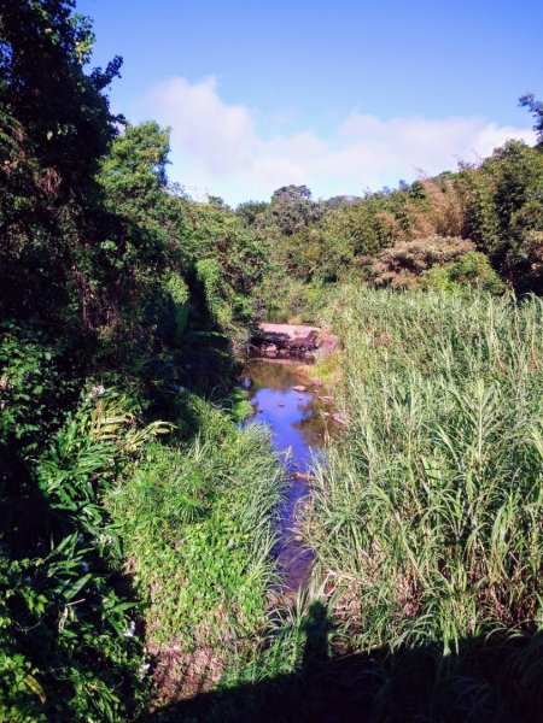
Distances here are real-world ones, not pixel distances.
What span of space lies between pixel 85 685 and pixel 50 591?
0.61m

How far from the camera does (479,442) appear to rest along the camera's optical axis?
3.62 m

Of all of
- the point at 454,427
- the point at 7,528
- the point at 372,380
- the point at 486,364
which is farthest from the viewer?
the point at 372,380

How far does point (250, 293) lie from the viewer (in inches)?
627

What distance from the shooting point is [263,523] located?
17.1 feet

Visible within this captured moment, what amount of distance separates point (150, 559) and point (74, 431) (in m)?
1.57

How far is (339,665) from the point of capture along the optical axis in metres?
3.73

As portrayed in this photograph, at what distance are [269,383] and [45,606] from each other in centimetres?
1206

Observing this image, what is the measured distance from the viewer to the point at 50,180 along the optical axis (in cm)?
584

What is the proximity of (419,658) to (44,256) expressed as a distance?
215 inches

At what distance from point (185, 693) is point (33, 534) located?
1660mm

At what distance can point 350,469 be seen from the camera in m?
5.54

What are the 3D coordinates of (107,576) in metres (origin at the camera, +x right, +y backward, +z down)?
(-1.30, -3.81, 1.71)

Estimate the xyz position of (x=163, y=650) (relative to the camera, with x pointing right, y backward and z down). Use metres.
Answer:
(-0.82, -3.62, 2.19)

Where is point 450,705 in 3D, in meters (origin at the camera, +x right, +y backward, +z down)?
(1.17, -3.14, 2.26)

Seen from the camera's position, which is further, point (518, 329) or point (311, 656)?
point (518, 329)

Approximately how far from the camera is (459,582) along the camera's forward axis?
11.4ft

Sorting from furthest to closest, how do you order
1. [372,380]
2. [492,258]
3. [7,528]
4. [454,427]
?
[492,258] > [372,380] > [454,427] > [7,528]

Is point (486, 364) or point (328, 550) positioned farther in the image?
point (486, 364)

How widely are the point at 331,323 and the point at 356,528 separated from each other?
13281 millimetres

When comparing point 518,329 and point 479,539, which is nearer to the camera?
point 479,539

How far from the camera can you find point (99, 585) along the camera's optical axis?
3.52 meters

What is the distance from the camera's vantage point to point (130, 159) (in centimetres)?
2088
